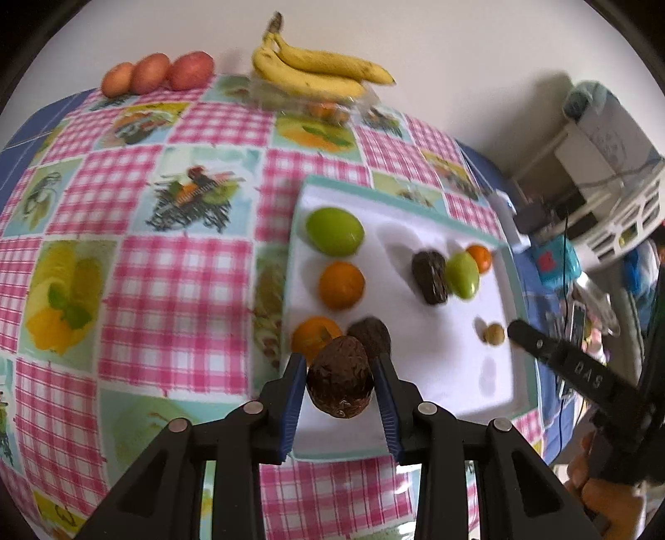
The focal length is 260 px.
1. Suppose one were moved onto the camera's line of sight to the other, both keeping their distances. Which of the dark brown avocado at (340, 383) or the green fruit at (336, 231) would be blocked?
The green fruit
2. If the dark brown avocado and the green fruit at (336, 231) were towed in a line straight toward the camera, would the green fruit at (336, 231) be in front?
No
